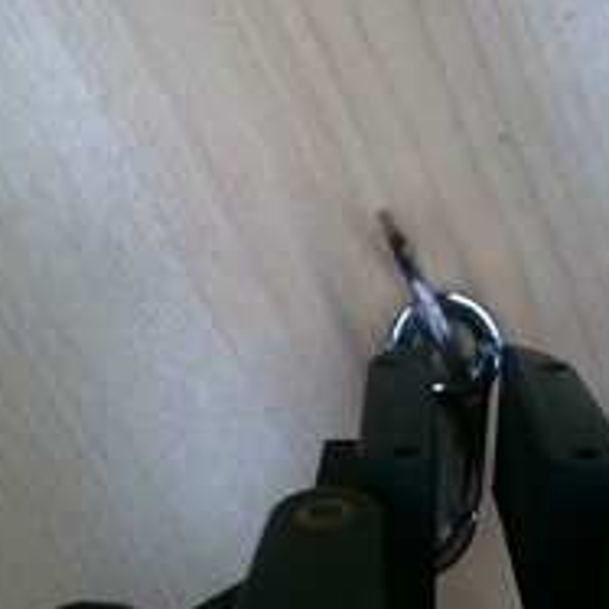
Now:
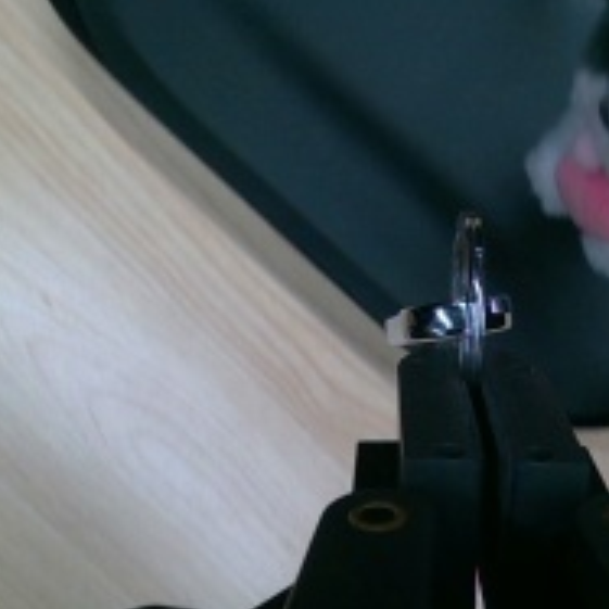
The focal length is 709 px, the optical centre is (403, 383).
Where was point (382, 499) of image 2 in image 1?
on the gripper
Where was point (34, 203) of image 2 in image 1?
out of view
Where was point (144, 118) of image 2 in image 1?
out of view
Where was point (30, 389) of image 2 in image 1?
out of view
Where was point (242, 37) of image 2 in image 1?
out of view
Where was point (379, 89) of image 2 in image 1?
out of view
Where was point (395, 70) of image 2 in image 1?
out of view
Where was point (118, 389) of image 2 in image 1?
out of view
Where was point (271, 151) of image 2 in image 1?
out of view
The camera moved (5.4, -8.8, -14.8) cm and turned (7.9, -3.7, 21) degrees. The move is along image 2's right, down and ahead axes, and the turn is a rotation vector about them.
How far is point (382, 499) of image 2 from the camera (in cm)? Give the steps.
Match in image 1: it moves with the camera, so can't triangulate
Depth by eye ≈ 7.8 cm
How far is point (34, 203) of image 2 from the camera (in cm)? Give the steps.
Match in image 1: out of view, so can't triangulate
Depth by eye ≈ 25.9 cm
